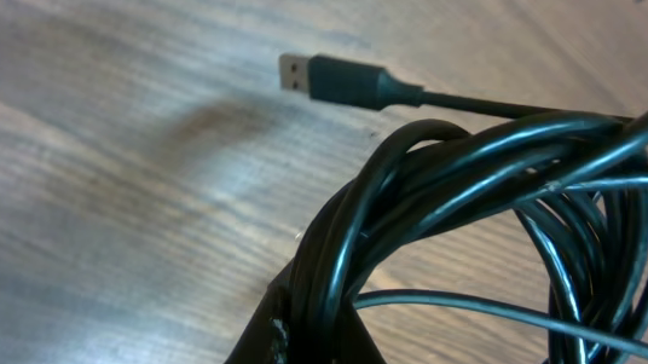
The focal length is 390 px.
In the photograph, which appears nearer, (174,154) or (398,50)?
(174,154)

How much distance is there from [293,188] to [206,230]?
0.175ft

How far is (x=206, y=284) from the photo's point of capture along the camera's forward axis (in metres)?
0.213

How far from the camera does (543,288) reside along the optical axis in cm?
33.1

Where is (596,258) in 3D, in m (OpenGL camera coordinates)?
(0.077, -0.021, -0.112)

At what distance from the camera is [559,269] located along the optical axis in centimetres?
11.4

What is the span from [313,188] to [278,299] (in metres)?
0.149

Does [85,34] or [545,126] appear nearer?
[545,126]

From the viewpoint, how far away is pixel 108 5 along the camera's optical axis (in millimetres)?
176

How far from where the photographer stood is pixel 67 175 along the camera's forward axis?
179 mm

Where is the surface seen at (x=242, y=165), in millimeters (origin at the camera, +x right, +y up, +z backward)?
(-45, 9, -213)

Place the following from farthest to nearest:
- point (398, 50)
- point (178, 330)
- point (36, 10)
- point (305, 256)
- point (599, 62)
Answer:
point (599, 62)
point (398, 50)
point (178, 330)
point (36, 10)
point (305, 256)

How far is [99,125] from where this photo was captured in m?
0.182

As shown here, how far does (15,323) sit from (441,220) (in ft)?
0.653

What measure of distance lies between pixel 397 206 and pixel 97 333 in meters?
0.179

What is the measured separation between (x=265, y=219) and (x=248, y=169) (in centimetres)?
3.0

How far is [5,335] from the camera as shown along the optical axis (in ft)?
0.583

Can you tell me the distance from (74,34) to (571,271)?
0.215m

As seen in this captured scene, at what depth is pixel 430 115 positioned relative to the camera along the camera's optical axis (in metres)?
0.262

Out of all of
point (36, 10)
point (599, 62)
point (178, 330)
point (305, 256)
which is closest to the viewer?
point (305, 256)

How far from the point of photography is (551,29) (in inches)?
11.73

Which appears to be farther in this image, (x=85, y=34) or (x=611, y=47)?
(x=611, y=47)

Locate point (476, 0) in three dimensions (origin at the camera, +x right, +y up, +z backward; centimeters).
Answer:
(10.4, 12.3, -26.4)
